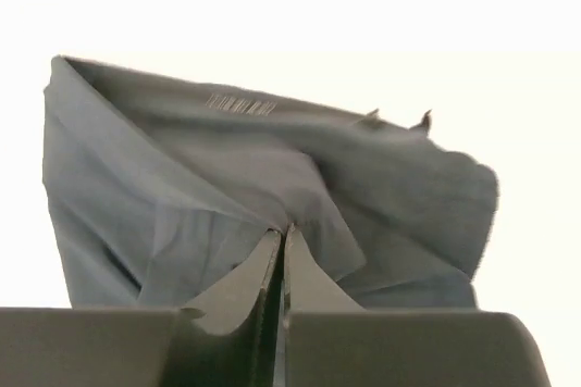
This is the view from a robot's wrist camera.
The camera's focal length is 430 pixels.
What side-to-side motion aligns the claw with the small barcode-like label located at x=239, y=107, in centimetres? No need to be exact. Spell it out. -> left three centimetres
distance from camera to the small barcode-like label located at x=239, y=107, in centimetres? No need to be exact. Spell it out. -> twenty-five centimetres
